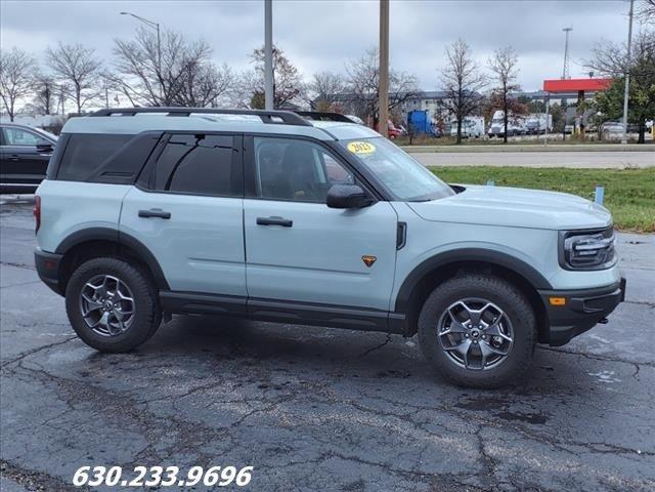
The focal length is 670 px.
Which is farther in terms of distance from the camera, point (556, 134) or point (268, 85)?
point (556, 134)

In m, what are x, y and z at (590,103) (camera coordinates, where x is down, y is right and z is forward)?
(-9.33, 17.16, 43.97)

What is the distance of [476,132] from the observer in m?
54.4

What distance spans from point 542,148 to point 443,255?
32.3 m

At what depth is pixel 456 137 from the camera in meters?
48.8

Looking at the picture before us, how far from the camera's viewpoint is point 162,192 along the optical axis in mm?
5328

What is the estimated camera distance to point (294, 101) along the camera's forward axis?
140ft

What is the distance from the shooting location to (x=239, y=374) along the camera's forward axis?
5070 millimetres

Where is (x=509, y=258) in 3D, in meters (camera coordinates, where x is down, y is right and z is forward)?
(0.08, 1.19, 4.40)

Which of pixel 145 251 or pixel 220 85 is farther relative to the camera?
pixel 220 85

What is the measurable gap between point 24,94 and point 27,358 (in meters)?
64.8

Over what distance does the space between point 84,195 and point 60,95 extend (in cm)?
5641

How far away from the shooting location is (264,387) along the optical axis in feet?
15.7

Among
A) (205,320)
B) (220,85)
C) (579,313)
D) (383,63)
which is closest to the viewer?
(579,313)

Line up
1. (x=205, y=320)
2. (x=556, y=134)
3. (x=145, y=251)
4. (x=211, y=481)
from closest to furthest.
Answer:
(x=211, y=481), (x=145, y=251), (x=205, y=320), (x=556, y=134)

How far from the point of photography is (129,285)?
5402 millimetres

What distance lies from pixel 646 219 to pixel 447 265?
26.7ft

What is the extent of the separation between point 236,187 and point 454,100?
45869mm

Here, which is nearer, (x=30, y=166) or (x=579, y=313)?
(x=579, y=313)

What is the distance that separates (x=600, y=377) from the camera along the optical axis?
4.89m

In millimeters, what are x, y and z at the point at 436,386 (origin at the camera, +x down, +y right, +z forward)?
(994, 770, 4750)

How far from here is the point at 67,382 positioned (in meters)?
4.98

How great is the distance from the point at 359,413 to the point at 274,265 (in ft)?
4.22
